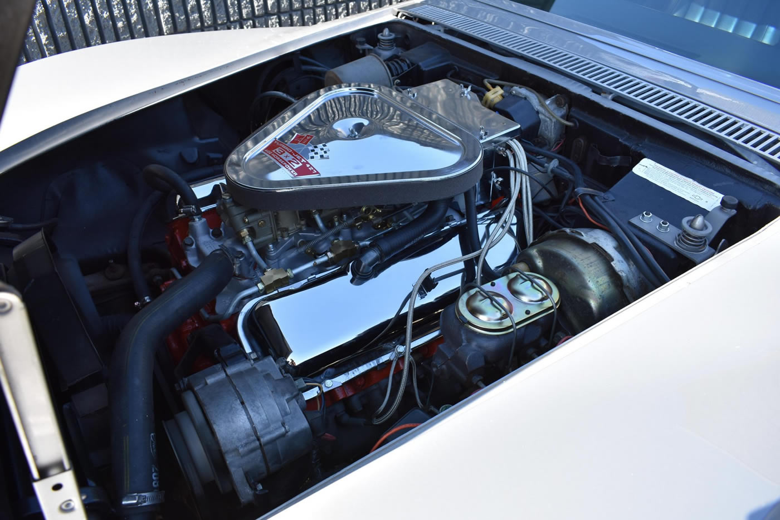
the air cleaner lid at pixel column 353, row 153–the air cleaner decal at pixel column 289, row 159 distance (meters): 0.1
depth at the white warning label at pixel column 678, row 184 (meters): 1.3
